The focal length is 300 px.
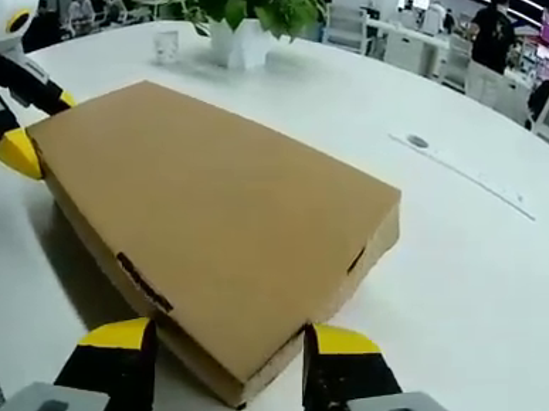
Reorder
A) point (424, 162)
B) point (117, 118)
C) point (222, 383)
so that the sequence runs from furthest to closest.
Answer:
1. point (424, 162)
2. point (117, 118)
3. point (222, 383)

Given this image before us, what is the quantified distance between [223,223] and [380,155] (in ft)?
1.103

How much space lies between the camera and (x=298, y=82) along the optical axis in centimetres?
61.8

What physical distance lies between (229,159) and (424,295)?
0.203m

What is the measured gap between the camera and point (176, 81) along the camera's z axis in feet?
1.875

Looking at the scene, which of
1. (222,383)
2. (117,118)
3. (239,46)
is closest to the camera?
(222,383)

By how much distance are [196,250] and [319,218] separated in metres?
0.061

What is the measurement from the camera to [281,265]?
0.122 m

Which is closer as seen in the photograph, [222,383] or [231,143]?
[222,383]

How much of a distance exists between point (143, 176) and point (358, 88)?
61.7 cm

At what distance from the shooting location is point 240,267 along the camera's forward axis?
0.388 feet

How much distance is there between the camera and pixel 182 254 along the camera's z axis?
0.392 ft

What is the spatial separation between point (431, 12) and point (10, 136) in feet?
19.479

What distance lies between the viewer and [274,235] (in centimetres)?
13.4

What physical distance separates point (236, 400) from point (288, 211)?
90mm

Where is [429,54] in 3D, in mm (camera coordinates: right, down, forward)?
(1722, -1534, 2610)

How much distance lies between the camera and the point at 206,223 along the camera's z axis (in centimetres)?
13.4

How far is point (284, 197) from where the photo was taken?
15.4 centimetres

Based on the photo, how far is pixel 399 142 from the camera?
451 mm

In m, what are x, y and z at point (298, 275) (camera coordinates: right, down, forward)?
(0.010, 0.028, 0.119)

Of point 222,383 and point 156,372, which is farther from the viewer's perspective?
point 156,372

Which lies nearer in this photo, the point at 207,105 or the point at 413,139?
the point at 207,105

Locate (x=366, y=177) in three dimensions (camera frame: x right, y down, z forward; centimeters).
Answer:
(5.6, -1.6, 17.6)
